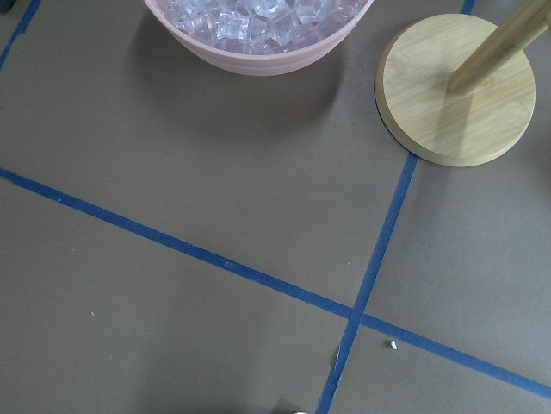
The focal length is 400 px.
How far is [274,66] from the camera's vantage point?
305 millimetres

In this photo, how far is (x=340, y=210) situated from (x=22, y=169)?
29.6 centimetres

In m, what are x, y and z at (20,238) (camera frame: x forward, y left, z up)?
(0.357, 0.231, -0.029)

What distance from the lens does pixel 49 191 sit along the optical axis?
0.364 m

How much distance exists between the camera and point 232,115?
37.8 cm

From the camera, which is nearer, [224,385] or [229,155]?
[224,385]

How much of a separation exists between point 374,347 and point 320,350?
47 millimetres

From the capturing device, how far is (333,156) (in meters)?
0.373

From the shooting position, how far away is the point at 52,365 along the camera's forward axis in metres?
0.341

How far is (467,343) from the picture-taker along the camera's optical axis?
34.8cm

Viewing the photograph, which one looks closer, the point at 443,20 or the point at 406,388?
the point at 406,388

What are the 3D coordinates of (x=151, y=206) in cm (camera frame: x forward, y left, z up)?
(36.4, 11.5, -0.1)

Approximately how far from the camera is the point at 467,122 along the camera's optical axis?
36.8 cm

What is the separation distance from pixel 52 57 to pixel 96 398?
31.8 cm

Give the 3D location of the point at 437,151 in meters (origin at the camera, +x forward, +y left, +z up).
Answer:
(0.364, -0.147, 0.050)

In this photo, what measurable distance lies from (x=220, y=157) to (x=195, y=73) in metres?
0.087

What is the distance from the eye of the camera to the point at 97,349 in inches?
13.52

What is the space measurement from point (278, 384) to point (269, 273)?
93 mm

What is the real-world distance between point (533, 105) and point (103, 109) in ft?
1.328

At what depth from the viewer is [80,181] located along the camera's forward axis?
1.202 ft
